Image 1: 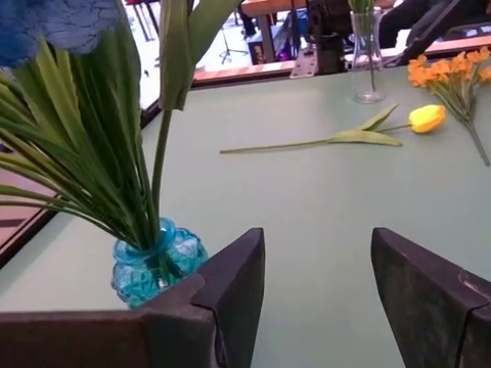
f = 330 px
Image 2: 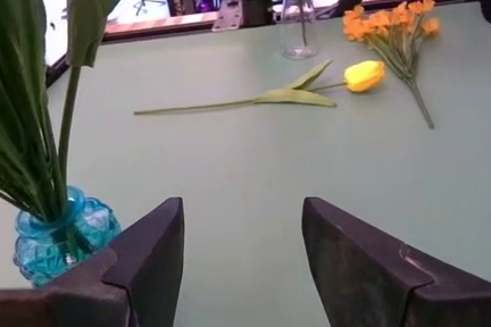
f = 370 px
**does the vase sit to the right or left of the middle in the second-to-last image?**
left

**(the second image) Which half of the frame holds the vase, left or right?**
left

